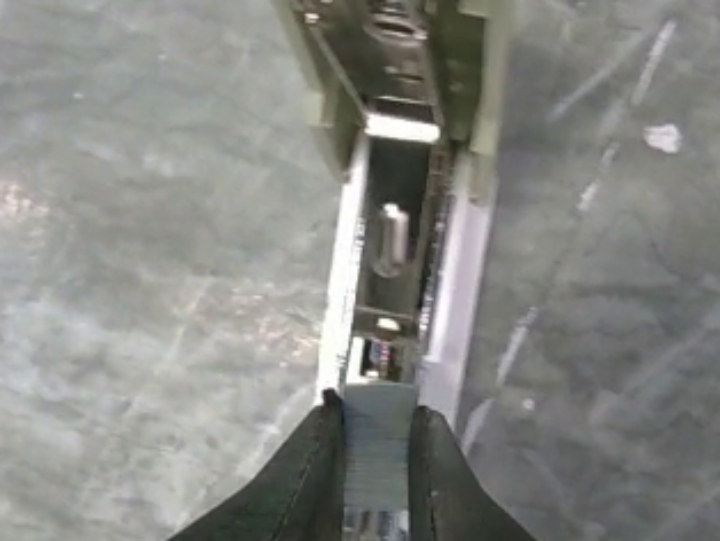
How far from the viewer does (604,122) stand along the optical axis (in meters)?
0.181

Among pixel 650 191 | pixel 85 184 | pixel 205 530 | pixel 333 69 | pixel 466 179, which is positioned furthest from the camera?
pixel 85 184

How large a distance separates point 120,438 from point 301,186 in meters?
0.072

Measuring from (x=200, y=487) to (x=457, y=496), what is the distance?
0.384 feet

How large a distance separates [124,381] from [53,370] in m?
0.017

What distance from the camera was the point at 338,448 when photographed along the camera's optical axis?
0.132 m

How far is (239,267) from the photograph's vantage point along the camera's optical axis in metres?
0.197

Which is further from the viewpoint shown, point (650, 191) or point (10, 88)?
point (10, 88)

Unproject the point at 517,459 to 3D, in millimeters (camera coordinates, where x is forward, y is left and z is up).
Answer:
(192, -34, -41)

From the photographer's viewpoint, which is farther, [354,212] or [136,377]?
[136,377]

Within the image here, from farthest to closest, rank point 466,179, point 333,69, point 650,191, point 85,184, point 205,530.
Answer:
point 85,184 > point 650,191 > point 466,179 > point 333,69 > point 205,530

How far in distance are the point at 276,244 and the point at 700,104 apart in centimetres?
9.1

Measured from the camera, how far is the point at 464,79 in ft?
0.383

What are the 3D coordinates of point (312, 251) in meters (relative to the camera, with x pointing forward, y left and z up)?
(0.194, 0.010, 0.004)

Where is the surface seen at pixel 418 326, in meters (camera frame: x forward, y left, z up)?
(0.157, -0.010, -0.010)

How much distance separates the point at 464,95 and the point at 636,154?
7.2 centimetres

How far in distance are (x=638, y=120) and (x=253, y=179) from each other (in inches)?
3.16

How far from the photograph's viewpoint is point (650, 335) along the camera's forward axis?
0.605ft

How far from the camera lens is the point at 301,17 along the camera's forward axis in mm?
99

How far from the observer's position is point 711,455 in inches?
7.29

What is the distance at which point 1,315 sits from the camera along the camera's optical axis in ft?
0.684

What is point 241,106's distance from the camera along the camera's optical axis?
0.633 ft
